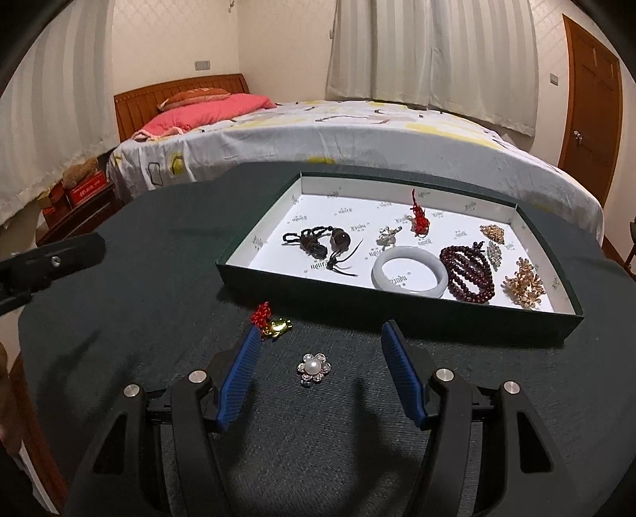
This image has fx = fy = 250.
Query: Can you tell how far the spot at (444, 246) is from the camera, in m? Digits only.
Result: 0.245
Query: the depth at the pearl brooch at (314, 369), in m? Digits only.
Result: 0.145
Query: Of the spot at (427, 99) and the spot at (158, 214), which sits deeper in the scene?
Result: spot at (427, 99)
Query: The spot at (503, 183) further away than the tabletop at (119, 278)? Yes or no?
Result: yes
Query: Please determine whether the spot at (494, 225) is closer to the camera than the spot at (370, 323). Yes or no?
Result: no
Query: Give me the range from the camera to the spot at (148, 226). Measure in m. Digits only.
Result: 0.319
Query: I'm wondering how far the spot at (427, 99) is from the tabletop at (119, 278). Measure in m. Digits only.
Result: 1.962
Query: How far do you reckon the spot at (148, 226) is from the pearl brooch at (314, 369), in m? Digits only.
Result: 0.352
